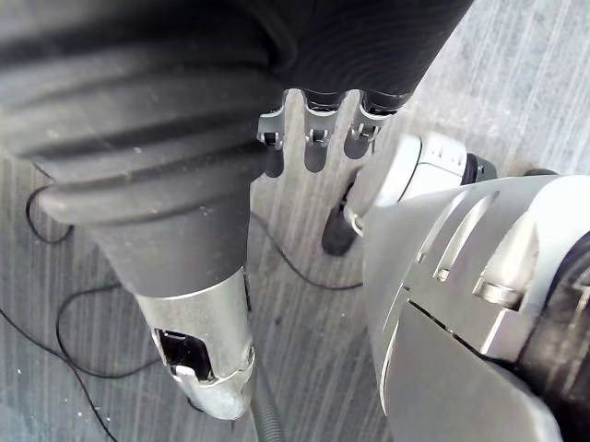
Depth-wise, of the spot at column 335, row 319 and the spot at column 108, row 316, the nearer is the spot at column 335, row 319.
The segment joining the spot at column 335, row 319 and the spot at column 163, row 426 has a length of 22 in.
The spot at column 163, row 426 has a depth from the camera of 29 in.
